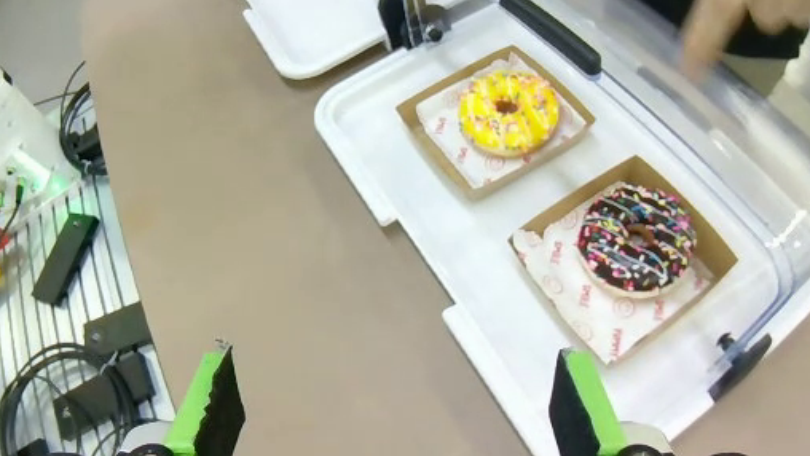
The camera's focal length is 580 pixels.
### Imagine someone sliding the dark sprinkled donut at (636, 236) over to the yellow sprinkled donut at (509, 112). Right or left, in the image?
left

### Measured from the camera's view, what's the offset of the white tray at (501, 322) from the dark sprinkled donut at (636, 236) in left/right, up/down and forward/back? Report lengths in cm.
left: 10.3 / down: 6.9 / forward: 2.7

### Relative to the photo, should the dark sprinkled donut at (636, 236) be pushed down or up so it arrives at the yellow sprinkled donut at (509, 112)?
up

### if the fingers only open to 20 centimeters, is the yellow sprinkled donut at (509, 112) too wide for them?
no

